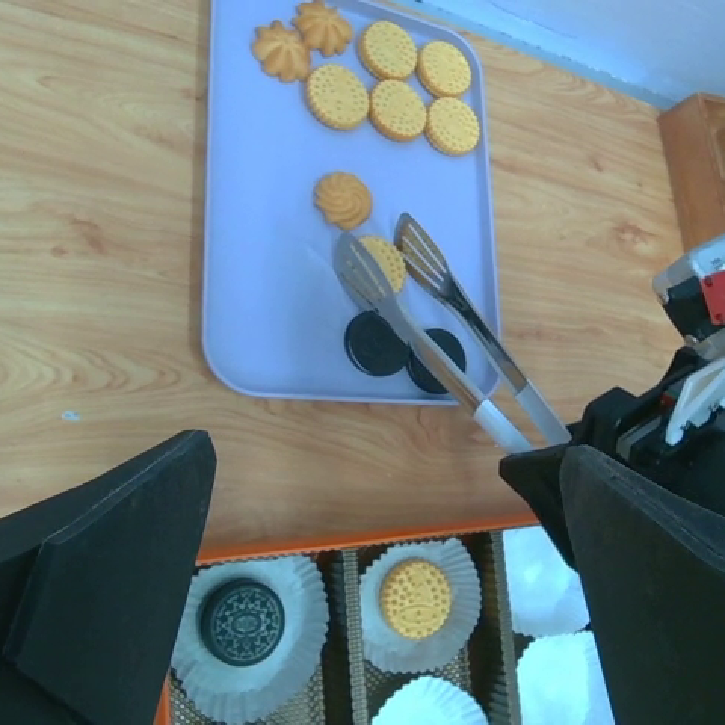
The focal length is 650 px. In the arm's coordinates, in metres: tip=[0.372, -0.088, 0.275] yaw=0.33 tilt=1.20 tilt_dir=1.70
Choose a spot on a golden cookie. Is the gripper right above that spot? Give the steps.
Golden cookie: at (414, 597)
Spot straight below the gripper: (178, 510)
Error right in the picture: about 0.150 m
Error up in the picture: about -0.047 m
Picture right, in the arm's axes = (cos(yaw), sin(yaw)) = (cos(0.33), sin(0.33)) = (0.946, 0.324)
Picture up, in the arm's axes = (-sin(yaw), cos(yaw)) = (-0.324, 0.946)
Move = error right * picture right + error up * picture up = 0.150 * (0.946, 0.324) + (-0.047) * (-0.324, 0.946) = (0.157, 0.004) m
Target = tip + move = (0.372, -0.088) + (0.157, 0.004) = (0.529, -0.084) m
Length of the move = sqrt(0.157^2 + 0.004^2) = 0.157 m
Lined up (within 0.02 m)? 0.157 >= 0.02, so no
